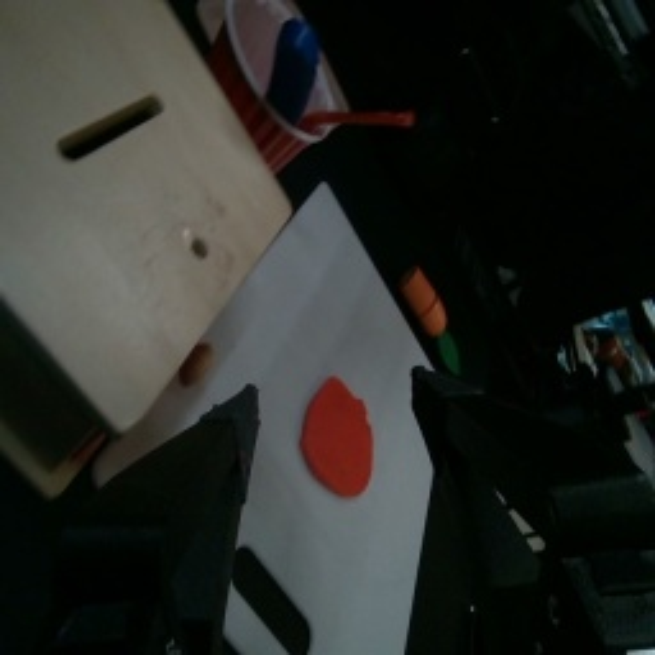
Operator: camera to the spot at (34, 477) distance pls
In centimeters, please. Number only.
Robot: 18.8
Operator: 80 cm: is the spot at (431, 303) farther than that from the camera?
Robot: no
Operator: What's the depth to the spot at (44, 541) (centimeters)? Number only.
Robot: 19.0
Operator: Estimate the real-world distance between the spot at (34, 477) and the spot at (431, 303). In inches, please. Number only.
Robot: 14.2
